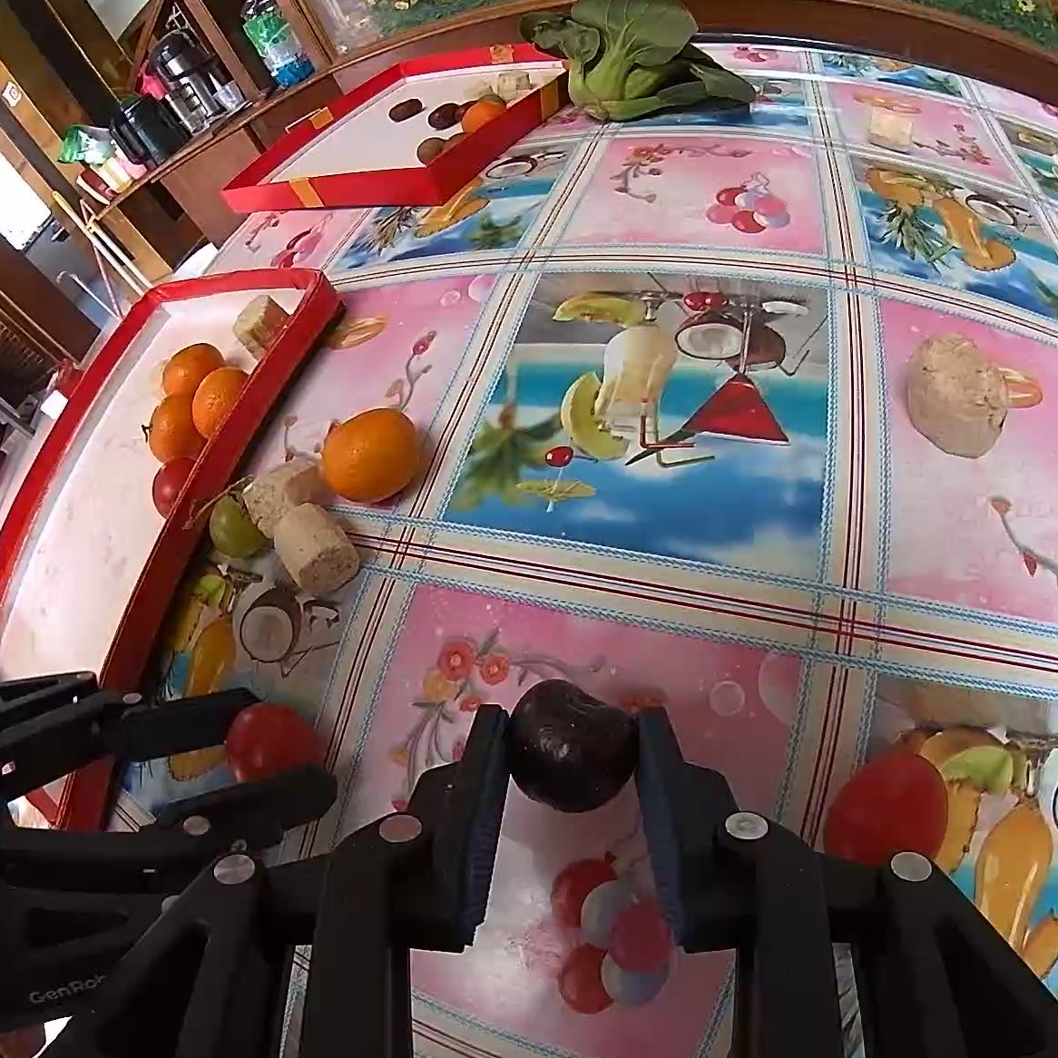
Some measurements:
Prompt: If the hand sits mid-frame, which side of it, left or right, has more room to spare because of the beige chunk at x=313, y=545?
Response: Right

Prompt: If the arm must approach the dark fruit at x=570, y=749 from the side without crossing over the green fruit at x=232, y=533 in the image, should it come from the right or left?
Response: Right

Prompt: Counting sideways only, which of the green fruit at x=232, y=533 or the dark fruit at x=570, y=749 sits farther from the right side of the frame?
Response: The green fruit

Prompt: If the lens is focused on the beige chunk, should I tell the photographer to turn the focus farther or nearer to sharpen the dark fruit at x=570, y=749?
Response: Nearer

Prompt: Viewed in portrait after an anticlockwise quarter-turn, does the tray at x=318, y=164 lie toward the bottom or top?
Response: Bottom

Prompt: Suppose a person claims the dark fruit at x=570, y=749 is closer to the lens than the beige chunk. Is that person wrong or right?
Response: Right

